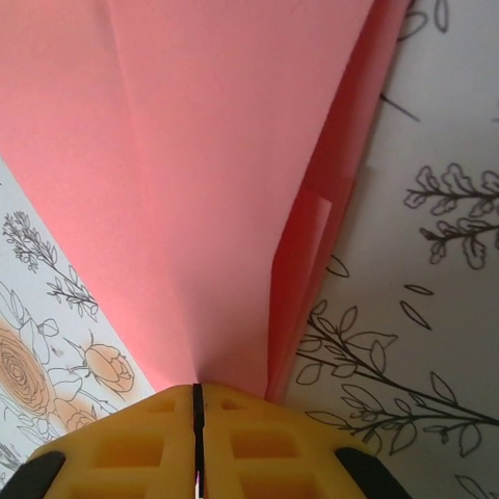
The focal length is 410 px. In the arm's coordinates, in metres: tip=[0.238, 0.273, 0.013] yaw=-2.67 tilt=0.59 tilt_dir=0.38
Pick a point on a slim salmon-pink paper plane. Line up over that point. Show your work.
Slim salmon-pink paper plane: at (182, 137)
Where the gripper would land: (207, 393)
Gap right in the image ~ -0.002 m
Gap up in the image ~ 0.059 m
Image right, in the arm's axes = (cos(yaw), sin(yaw)) = (cos(-2.67), sin(-2.67)) = (-0.891, -0.454)
Image up, in the arm's axes = (-sin(yaw), cos(yaw)) = (0.454, -0.891)
Move = gap right * image right + gap up * image up = -0.002 * (-0.891, -0.454) + 0.059 * (0.454, -0.891) = (0.029, -0.052) m
Goal = tip + move = (0.238, 0.273) + (0.029, -0.052) = (0.267, 0.221) m
Length of the move = sqrt(0.029**2 + (-0.052)**2) = 0.060 m
Already lined up (within 0.02 m)? 0.060 >= 0.02, so no
